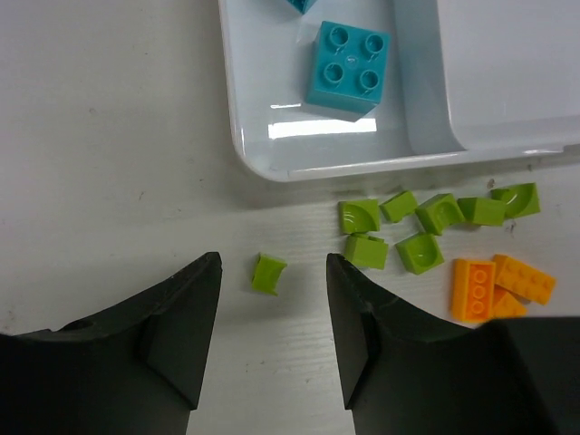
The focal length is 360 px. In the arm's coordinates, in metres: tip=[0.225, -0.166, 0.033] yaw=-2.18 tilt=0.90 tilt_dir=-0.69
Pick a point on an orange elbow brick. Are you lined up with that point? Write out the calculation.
Orange elbow brick: pixel (506, 305)
Where the gripper would land if lowered vertically: (276, 258)
Offset right in the image ≈ 0.120 m
Offset up in the image ≈ -0.027 m
Image right, in the arm's axes = (cos(yaw), sin(yaw)) = (cos(-2.18), sin(-2.18)) = (-0.572, -0.820)
Image up, in the arm's axes = (-sin(yaw), cos(yaw)) = (0.820, -0.572)
Move = offset right * image right + offset up * image up = 0.120 * (-0.572, -0.820) + (-0.027) * (0.820, -0.572) = (-0.091, -0.083) m
Target = tip + move = (0.225, -0.166) + (-0.091, -0.083) = (0.134, -0.249) m
Distance to move = sqrt((-0.091)^2 + (-0.083)^2) = 0.123 m
Lined up (within 0.02 m)? 0.123 >= 0.02, so no
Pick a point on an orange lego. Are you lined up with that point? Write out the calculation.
Orange lego: pixel (517, 276)
Where the gripper would land if lowered vertically: (276, 258)
Offset right in the image ≈ 0.126 m
Offset up in the image ≈ -0.013 m
Image right, in the arm's axes = (cos(yaw), sin(yaw)) = (cos(-2.18), sin(-2.18)) = (-0.572, -0.820)
Image up, in the arm's axes = (-sin(yaw), cos(yaw)) = (0.820, -0.572)
Move = offset right * image right + offset up * image up = 0.126 * (-0.572, -0.820) + (-0.013) * (0.820, -0.572) = (-0.083, -0.096) m
Target = tip + move = (0.225, -0.166) + (-0.083, -0.096) = (0.142, -0.262) m
Distance to move = sqrt((-0.083)^2 + (-0.096)^2) = 0.127 m
Lined up (within 0.02 m)? 0.127 >= 0.02, so no
